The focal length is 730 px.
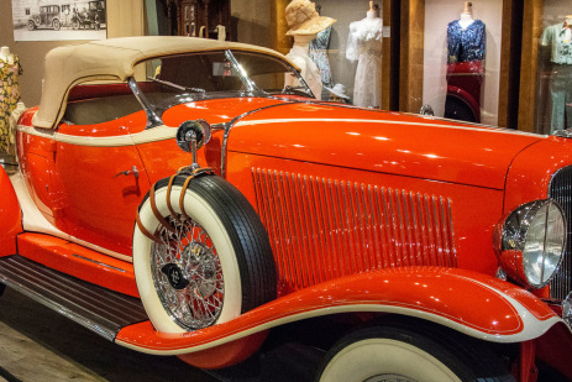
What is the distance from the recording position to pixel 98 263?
137 inches

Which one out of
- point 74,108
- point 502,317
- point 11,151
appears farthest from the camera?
point 11,151

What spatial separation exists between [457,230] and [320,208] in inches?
21.6

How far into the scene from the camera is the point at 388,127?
2.66m

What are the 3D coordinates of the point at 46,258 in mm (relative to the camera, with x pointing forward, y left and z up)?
(3760, 1249, -356)

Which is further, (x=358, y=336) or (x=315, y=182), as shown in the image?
(x=315, y=182)

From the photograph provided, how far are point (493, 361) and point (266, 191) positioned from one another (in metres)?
1.22

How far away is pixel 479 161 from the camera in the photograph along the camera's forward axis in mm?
2315

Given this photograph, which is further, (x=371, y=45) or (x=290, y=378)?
(x=371, y=45)

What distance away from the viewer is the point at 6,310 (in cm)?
423

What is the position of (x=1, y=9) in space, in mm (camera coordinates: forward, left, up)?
(10585, 4097, 2605)

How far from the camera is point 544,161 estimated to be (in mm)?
2243

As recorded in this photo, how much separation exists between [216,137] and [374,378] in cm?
134

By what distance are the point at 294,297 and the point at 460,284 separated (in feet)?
1.81

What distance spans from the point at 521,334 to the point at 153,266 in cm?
162

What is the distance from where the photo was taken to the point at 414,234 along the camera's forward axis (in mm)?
2433

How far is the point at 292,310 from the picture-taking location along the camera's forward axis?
2228mm

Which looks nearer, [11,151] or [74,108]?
[74,108]

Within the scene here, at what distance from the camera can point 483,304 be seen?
1.86 metres

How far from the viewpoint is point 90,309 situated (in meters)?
3.13

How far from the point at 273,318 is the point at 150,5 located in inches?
287

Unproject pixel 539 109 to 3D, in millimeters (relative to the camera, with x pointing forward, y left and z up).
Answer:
(6749, -2311, 738)

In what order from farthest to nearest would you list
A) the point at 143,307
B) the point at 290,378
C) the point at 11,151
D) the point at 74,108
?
1. the point at 11,151
2. the point at 74,108
3. the point at 143,307
4. the point at 290,378
